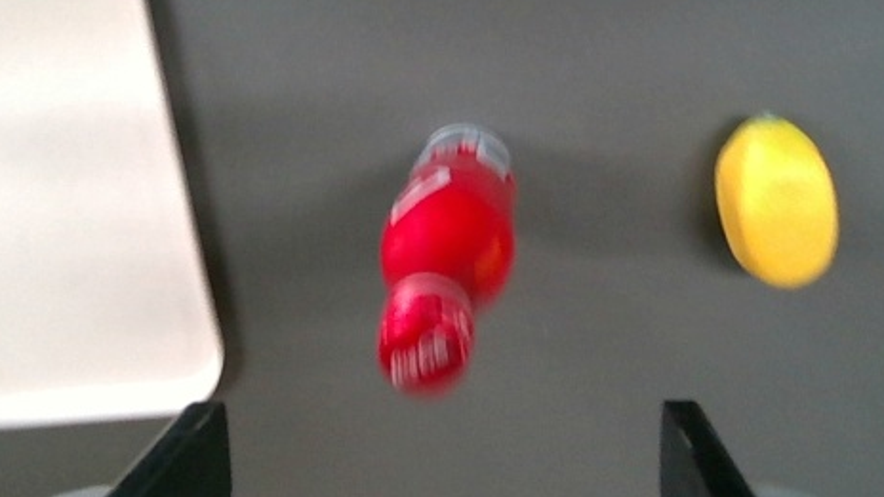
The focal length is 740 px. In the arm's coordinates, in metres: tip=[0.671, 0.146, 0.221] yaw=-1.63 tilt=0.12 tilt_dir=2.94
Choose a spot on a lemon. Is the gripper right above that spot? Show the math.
Lemon: at (776, 200)
Going straight down, the gripper lands at: (457, 265)
Error right in the image: about 0.140 m
Error up in the image: about -0.012 m, after correcting for the viewing angle (in raw pixels, the point is above the landing spot)
Image right, in the arm's axes = (cos(yaw), sin(yaw)) = (cos(-1.63), sin(-1.63)) = (-0.059, -0.998)
Image up, in the arm's axes = (-sin(yaw), cos(yaw)) = (0.998, -0.059)
Move = error right * image right + error up * image up = 0.140 * (-0.059, -0.998) + (-0.012) * (0.998, -0.059) = (-0.020, -0.139) m
Target = tip + move = (0.671, 0.146) + (-0.020, -0.139) = (0.651, 0.007) m
Length of the move = sqrt((-0.020)^2 + (-0.139)^2) = 0.140 m
Lined up (within 0.02 m)? 0.140 >= 0.02, so no
